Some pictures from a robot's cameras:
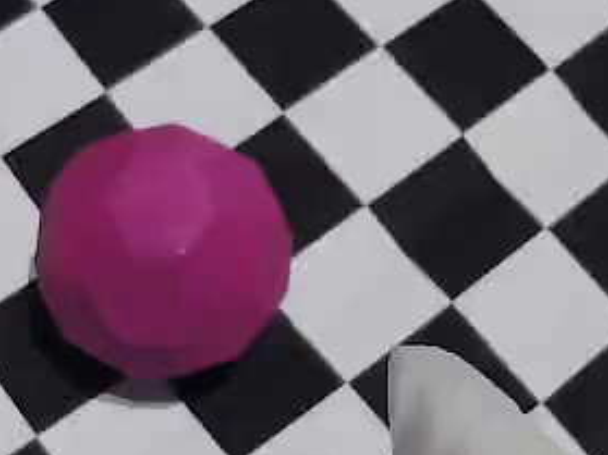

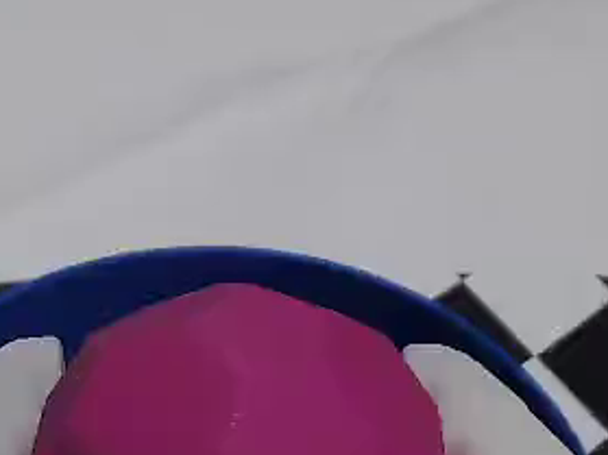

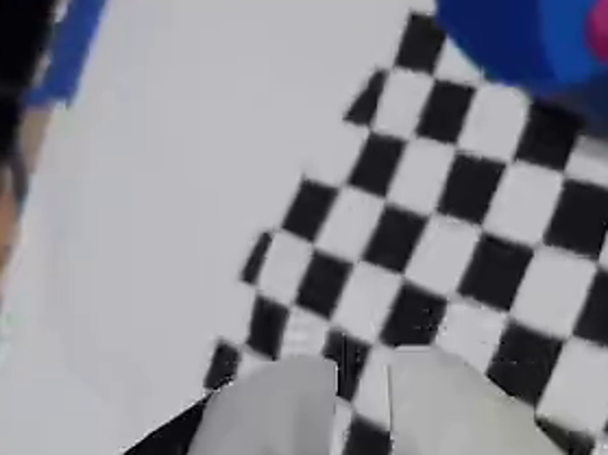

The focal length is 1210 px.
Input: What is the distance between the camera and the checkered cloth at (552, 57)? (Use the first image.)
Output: 19.5 cm.
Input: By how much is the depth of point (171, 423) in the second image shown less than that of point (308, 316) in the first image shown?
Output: 8.8 cm.
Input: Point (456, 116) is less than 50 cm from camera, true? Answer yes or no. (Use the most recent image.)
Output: Yes.
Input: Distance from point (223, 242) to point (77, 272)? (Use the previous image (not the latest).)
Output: 5.6 cm.
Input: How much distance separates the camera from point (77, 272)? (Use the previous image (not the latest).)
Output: 16.3 cm.
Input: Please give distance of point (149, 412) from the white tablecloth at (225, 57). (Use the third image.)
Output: 13.4 cm.
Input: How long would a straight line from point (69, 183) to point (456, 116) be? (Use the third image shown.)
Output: 24.0 cm.
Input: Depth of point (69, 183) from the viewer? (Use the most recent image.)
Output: 52.4 cm.
